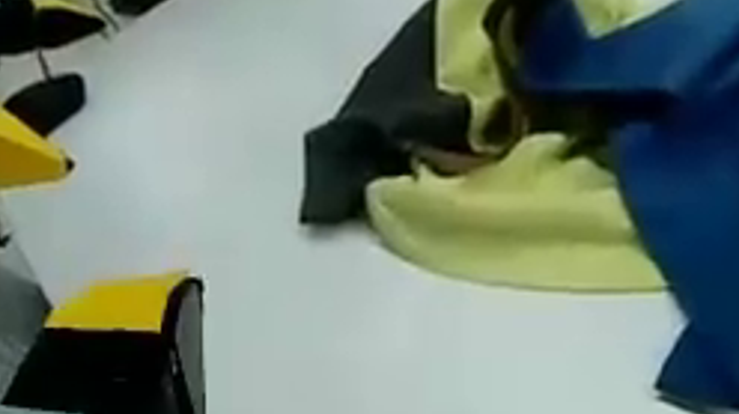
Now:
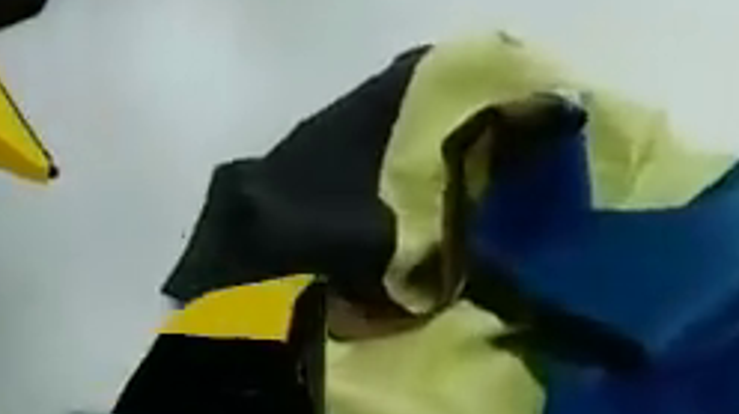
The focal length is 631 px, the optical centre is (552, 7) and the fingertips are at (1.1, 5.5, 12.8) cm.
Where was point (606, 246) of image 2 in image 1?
[614, 47]
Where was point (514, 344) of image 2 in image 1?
[578, 151]
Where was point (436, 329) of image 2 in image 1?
[518, 152]
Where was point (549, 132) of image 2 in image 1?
out of view
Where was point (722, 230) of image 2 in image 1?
[693, 18]
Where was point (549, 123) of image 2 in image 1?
out of view
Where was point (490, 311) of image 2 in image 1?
[553, 131]
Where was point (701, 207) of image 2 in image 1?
[672, 11]
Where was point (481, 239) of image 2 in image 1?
[529, 79]
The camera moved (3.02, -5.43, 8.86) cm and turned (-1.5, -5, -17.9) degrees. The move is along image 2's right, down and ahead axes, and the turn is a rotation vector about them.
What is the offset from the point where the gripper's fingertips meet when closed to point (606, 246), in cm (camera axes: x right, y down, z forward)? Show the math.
In image 1: (614, 47)
Lens distortion: small
Corrected for the turn = (614, 47) rotated by (1.5, 5, 17.9) degrees = (656, 57)
Disparity in y = 57 - 246 = -189 px
Pixels from centre = 57 - 7 = 50 px
Depth = (focal length · move down - pixels from centre · move ahead) / disparity = (631 · (-5.43) - 50 · 8.86) / (-189) = (-3426.33 - 443) / (-189) = -3869.33 / (-189) = 20.5 cm
Right of the camera ≈ 1.8 cm
Down from the camera ≈ 8.2 cm
Offset = (right, down, depth) - fingertips = (1.8, 8.2, 20.5) - (1.1, 5.5, 12.8) = (0.7, 2.7, 7.7) cm
Would the fingertips close on that exact spot? no
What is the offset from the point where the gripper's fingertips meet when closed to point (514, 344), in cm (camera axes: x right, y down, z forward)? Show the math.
In image 1: (578, 151)
Lens distortion: too large to triangulate
Depth ≈ 19.2 cm
Right of the camera ≈ -1.3 cm
Down from the camera ≈ 11.4 cm
Offset = (right, down, depth) - fingertips = (-1.3, 11.4, 19.2) - (1.1, 5.5, 12.8) = (-2.4, 5.9, 6.4) cm
Would the fingertips close on that exact spot? no
